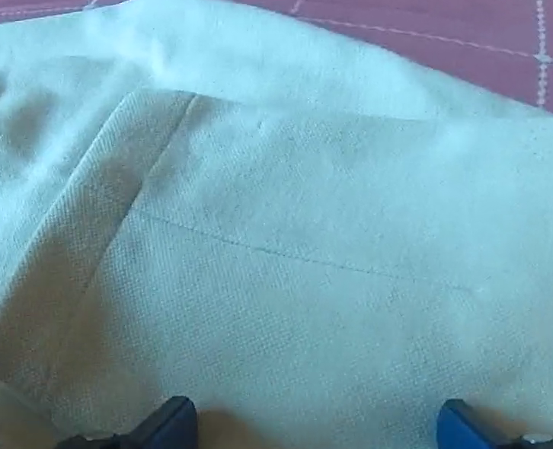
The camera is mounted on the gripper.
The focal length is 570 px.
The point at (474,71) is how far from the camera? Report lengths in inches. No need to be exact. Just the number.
11
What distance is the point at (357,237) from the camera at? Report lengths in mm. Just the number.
189
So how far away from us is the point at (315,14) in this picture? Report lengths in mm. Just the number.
322
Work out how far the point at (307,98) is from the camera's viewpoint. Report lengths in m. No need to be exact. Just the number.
0.24
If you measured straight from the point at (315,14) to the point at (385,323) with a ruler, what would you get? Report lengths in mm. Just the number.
219
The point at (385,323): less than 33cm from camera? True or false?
True.
